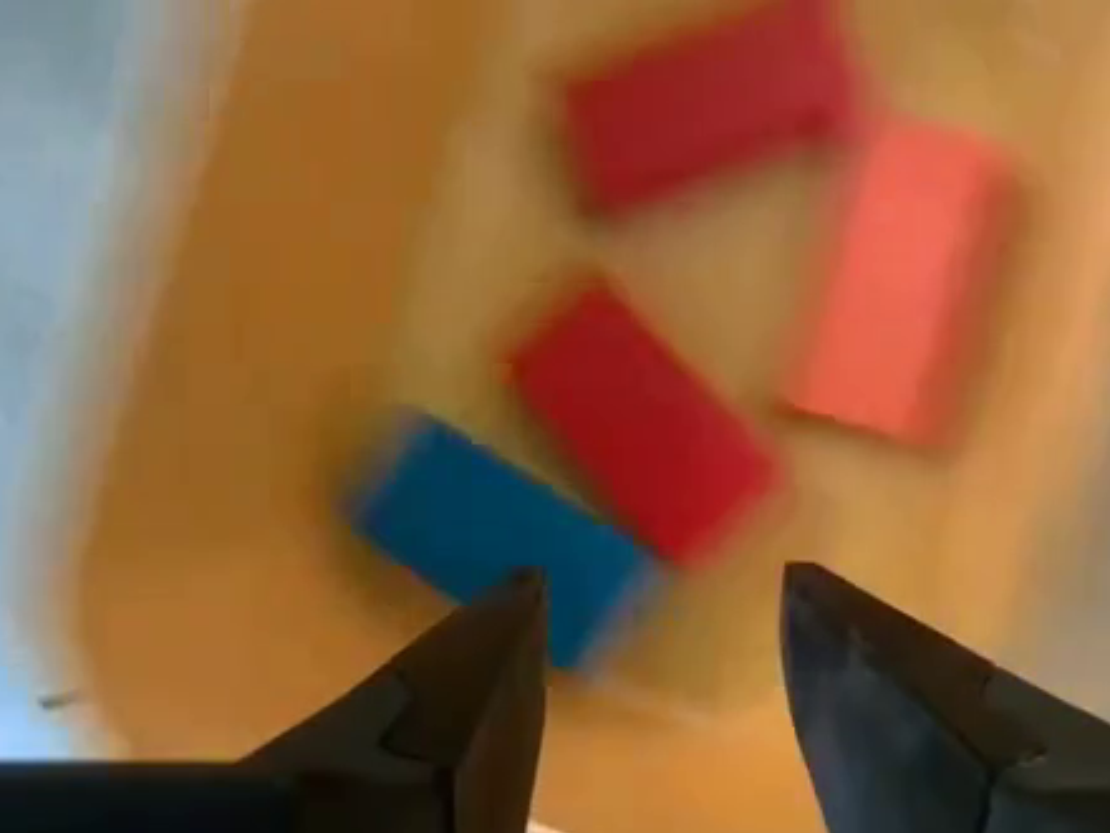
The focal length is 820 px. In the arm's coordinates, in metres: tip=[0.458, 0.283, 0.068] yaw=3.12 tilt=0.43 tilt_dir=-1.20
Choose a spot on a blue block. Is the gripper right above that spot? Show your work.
Blue block: at (505, 536)
Where the gripper would land: (696, 571)
Gap right in the image ≈ -0.038 m
Gap up in the image ≈ 0.007 m
Image right, in the arm's axes = (cos(yaw), sin(yaw)) = (cos(3.12), sin(3.12)) = (-1.000, 0.022)
Image up, in the arm's axes = (-sin(yaw), cos(yaw)) = (-0.022, -1.000)
Move = gap right × image right + gap up × image up = -0.038 × (-1.000, 0.022) + 0.007 × (-0.022, -1.000) = (0.038, -0.008) m
New position = tip + move = (0.458, 0.283) + (0.038, -0.008) = (0.496, 0.275) m
Length of the move = √(0.038² + (-0.008)²) = 0.039 m
Lined up (within 0.02 m)? 0.039 ≥ 0.02, so no
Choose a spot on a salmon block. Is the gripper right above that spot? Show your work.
Salmon block: at (904, 278)
Where the gripper would land: (696, 571)
Gap right in the image ≈ 0.041 m
Gap up in the image ≈ 0.056 m
Image right, in the arm's axes = (cos(yaw), sin(yaw)) = (cos(3.12), sin(3.12)) = (-1.000, 0.022)
Image up, in the arm's axes = (-sin(yaw), cos(yaw)) = (-0.022, -1.000)
Move = gap right × image right + gap up × image up = 0.041 × (-1.000, 0.022) + 0.056 × (-0.022, -1.000) = (-0.042, -0.055) m
New position = tip + move = (0.458, 0.283) + (-0.042, -0.055) = (0.416, 0.228) m
Length of the move = √((-0.042)² + (-0.055)²) = 0.069 m
Lined up (within 0.02 m)? 0.069 ≥ 0.02, so no
